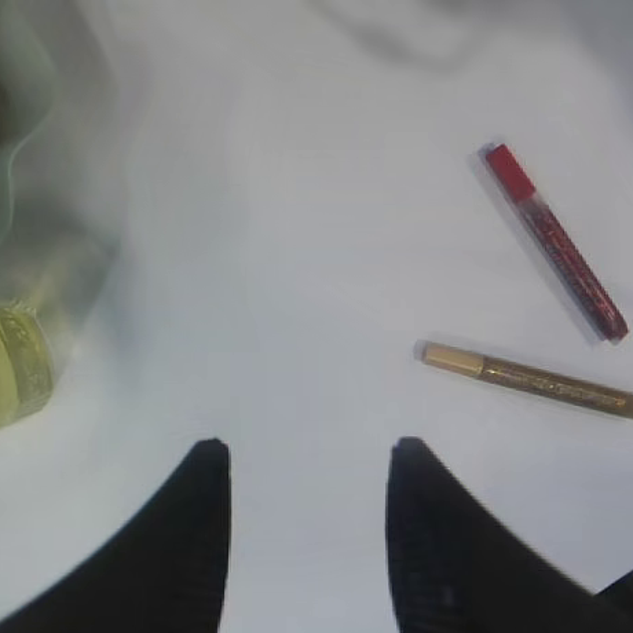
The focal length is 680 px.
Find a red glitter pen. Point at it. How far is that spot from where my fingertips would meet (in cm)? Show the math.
Where the fingertips would meet: at (309, 486), depth: about 12.0 cm
Red glitter pen: at (538, 219), depth: about 38.1 cm
Ahead = object depth - fingertip depth = 38.1 - 12.0 = 26.1 cm
Right of the fingertips: about 13.3 cm
Down from the fingertips: about -8.1 cm
Distance = sqrt(ahead^2 + right^2 + down^2) = sqrt(26.1^2 + 13.3^2 + (-8.1)^2) = 30.4 cm
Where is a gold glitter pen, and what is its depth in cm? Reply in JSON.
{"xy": [493, 370], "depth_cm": 37.7}
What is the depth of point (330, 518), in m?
0.380
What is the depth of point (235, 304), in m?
0.377
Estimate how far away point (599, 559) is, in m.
0.390
